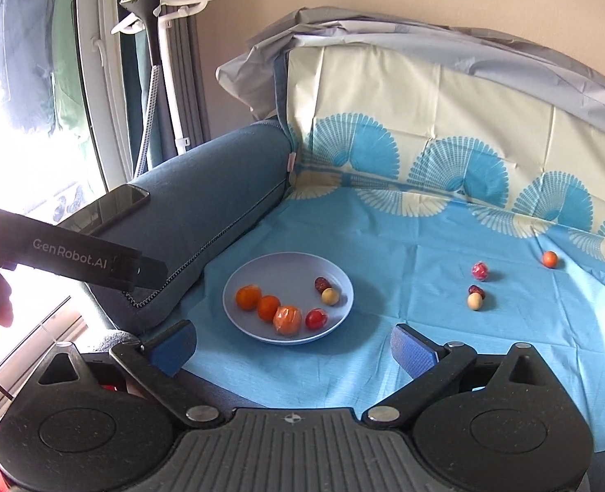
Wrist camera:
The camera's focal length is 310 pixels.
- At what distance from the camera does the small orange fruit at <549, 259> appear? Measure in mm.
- The depth is 492 mm.
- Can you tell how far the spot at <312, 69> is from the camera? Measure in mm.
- 724 mm from the camera.
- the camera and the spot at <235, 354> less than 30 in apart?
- yes
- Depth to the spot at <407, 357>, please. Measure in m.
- I'd estimate 0.113 m.
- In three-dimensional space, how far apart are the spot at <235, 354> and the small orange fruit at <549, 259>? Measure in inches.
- About 24.9 in apart.
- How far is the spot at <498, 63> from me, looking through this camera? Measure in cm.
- 52.3 cm from the camera.
